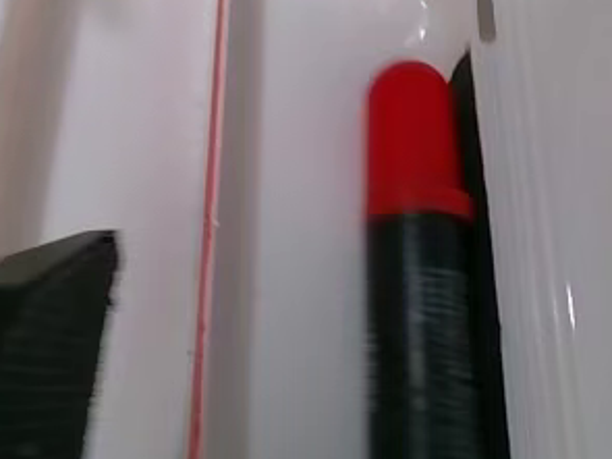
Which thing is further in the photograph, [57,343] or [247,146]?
[247,146]

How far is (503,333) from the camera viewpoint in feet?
0.444

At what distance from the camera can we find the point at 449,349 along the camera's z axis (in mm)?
133

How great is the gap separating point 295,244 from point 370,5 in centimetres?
5.7

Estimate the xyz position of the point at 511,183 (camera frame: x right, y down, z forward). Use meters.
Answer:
(0.036, -0.008, 0.144)

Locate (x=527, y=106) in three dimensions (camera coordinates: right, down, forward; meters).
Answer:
(0.041, -0.023, 0.149)

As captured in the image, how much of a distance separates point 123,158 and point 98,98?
1.3cm

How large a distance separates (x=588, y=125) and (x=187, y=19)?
0.259ft

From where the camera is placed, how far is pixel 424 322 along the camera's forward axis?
135mm

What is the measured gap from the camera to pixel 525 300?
137mm

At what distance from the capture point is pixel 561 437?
0.422 feet

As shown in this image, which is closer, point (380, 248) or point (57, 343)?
point (57, 343)

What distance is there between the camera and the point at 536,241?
0.140 m

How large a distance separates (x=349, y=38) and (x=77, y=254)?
3.76 inches

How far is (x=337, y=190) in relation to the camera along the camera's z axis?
15.8cm

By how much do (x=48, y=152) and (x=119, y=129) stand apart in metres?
0.013

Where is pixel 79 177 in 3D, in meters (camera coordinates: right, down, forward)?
(-0.040, -0.009, 0.147)

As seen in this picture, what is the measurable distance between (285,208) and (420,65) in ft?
0.125

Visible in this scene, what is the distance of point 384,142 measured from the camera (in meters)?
0.150

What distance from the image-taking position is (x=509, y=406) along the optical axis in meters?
0.131
